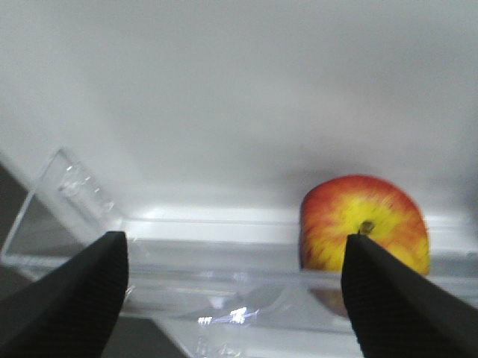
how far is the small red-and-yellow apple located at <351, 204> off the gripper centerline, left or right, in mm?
right: 58mm
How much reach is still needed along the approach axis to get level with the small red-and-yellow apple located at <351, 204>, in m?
0.068m
